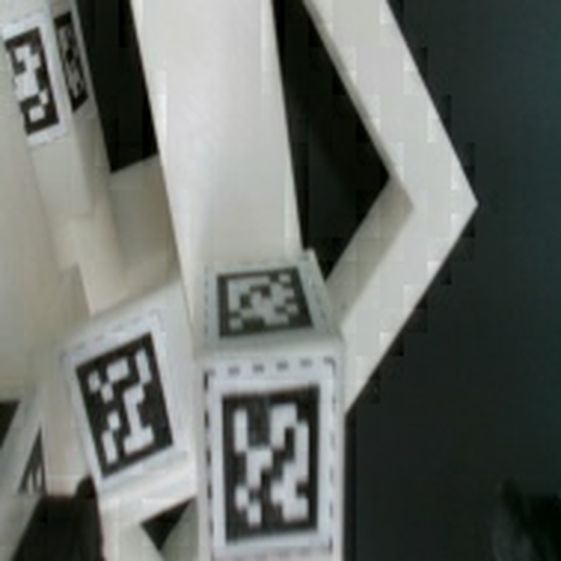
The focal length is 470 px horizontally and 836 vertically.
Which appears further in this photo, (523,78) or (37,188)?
(523,78)

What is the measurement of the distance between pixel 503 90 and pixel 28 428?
200mm

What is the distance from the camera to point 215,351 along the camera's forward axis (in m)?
0.08

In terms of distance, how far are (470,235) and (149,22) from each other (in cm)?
17.2

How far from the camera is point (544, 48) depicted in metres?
0.21

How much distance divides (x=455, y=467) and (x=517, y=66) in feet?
0.37

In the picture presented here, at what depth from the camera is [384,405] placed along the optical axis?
0.23m

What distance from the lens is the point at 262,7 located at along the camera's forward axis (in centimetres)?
9.8

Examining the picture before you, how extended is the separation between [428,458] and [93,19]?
192mm

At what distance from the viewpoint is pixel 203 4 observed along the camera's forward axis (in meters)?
0.10

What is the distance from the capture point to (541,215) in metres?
0.23

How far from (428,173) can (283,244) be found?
0.306 feet

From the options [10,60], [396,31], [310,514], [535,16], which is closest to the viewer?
[310,514]

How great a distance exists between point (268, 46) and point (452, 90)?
0.14 m

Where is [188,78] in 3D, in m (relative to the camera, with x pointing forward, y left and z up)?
(0.099, 0.020, 0.024)

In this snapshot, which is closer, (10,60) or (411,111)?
(10,60)

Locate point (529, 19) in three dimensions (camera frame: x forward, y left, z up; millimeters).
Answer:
(207, -108, 64)

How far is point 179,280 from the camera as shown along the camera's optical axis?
0.11 m

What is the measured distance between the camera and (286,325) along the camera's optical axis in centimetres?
8.8

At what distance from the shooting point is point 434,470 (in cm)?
24.0

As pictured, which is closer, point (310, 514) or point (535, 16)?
point (310, 514)

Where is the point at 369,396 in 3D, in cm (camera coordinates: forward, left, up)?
(22.6, -4.3, -3.1)

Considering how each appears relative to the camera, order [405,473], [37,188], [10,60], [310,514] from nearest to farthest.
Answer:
[310,514], [37,188], [10,60], [405,473]
